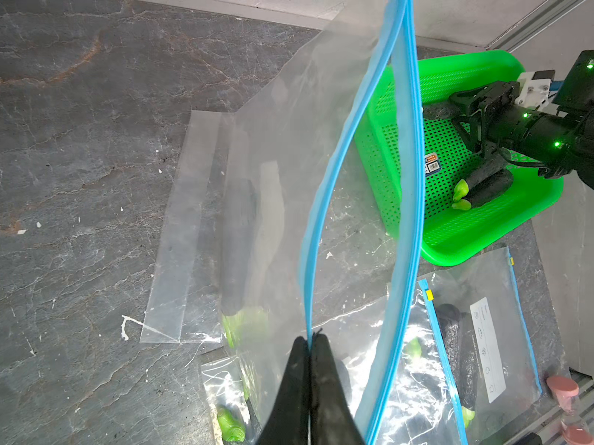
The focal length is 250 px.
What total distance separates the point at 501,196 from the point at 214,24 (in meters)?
0.550

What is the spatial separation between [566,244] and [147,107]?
0.838 m

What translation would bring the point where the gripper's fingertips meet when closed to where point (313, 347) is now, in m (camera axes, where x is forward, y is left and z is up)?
(-0.010, 0.000, 0.007)

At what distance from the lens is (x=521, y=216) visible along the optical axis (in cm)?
38.8

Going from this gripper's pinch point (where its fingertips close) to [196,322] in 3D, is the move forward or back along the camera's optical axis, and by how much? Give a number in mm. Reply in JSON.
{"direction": "forward", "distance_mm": 209}

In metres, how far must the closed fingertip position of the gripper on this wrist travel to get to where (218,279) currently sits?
0.244

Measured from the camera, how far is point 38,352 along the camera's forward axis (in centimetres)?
26.3

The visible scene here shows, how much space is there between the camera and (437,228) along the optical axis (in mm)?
389

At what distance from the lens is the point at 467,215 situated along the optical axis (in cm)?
40.9

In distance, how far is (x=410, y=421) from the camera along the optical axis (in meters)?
0.346

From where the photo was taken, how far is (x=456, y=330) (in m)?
0.376

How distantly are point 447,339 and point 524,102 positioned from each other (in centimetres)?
36.5

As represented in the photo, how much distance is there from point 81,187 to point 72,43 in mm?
165

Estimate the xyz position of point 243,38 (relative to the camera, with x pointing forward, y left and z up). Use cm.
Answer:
(36.7, 7.9, 25.7)

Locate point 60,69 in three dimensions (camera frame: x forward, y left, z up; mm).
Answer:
(295, 270, 165)

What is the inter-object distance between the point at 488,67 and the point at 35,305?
0.700 metres

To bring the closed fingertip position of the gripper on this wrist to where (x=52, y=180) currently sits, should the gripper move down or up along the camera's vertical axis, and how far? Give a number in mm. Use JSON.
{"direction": "up", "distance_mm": 90}

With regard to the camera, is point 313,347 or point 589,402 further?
point 589,402

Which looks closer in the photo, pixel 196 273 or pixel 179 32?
pixel 196 273

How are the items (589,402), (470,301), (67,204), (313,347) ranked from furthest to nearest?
(589,402) → (470,301) → (67,204) → (313,347)

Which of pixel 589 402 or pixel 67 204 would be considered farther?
pixel 589 402

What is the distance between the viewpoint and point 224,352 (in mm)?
309

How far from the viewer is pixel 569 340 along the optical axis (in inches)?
21.48

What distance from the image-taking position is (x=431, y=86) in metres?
0.397

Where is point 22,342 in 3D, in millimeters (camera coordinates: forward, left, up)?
(261, 265, -109)

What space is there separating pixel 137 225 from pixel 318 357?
293mm

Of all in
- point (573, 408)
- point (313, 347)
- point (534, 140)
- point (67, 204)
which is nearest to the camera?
point (313, 347)
